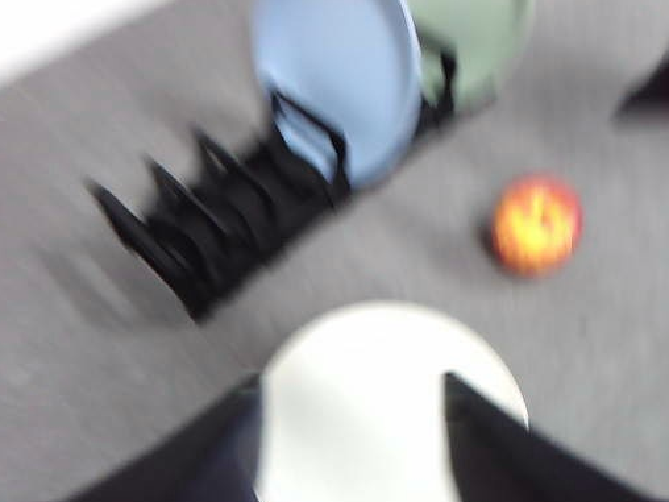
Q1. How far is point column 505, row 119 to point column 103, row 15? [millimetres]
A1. Estimated: 517mm.

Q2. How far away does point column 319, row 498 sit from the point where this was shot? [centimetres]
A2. About 42cm.

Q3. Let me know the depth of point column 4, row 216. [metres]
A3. 0.60m, roughly.

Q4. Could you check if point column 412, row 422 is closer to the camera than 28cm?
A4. no

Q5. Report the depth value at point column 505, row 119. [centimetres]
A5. It's roughly 64cm from the lens.

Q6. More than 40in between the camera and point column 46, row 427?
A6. no

